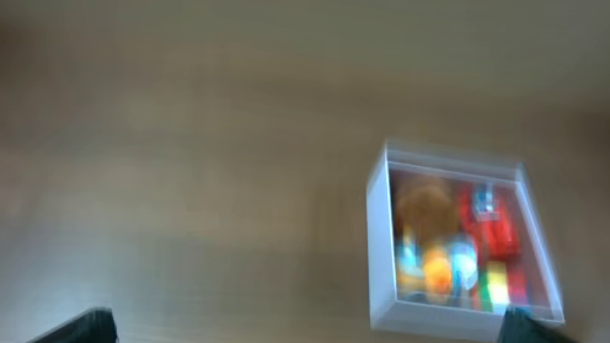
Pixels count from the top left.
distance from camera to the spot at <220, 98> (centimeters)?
66.7 centimeters.
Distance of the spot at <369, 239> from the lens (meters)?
0.539 meters.
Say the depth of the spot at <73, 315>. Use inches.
16.9 inches.
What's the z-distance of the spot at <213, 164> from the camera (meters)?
0.582 meters.
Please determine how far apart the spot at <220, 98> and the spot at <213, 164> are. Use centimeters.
13.8 centimeters.
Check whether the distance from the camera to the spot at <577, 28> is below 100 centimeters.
Yes.
